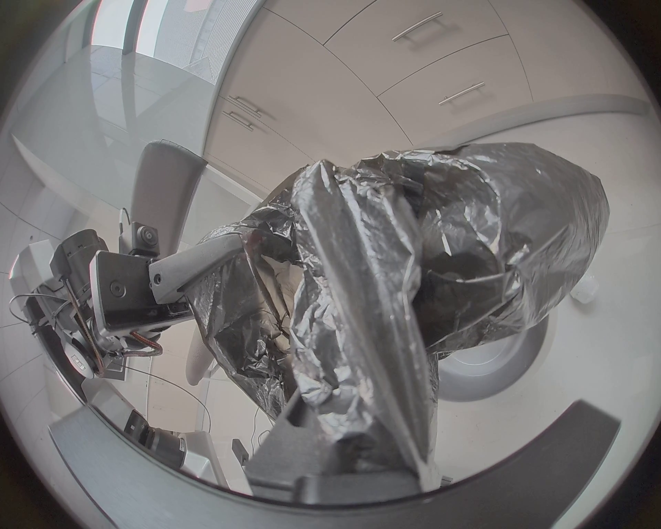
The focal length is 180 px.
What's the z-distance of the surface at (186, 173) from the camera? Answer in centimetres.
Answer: 34.7 cm.
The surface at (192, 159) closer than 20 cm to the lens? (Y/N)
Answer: N.
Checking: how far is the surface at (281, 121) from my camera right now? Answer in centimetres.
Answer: 55.6 cm.
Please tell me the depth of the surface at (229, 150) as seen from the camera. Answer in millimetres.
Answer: 715 mm.
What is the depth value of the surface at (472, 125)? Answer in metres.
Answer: 0.405 m.
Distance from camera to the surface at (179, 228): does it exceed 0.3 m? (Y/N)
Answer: Y.
